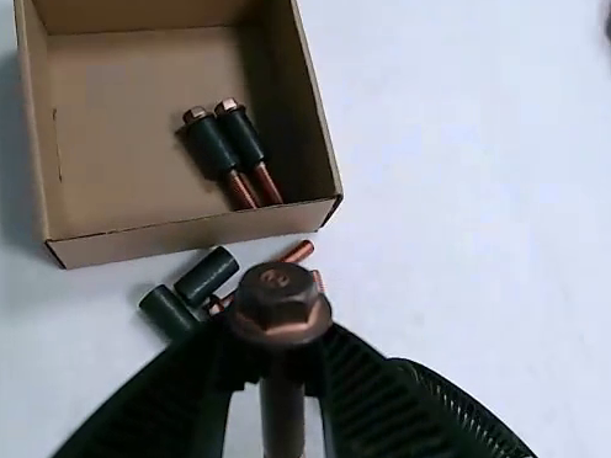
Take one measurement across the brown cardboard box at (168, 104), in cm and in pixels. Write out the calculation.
Physical size ≈ 16.0 cm
Endpoints: (27, 123), (315, 85)
Size in the image = √((315 − 27)² + (123 − 85)²) = 290 px
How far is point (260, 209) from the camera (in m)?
0.307
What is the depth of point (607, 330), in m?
0.371
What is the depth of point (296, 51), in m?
0.348
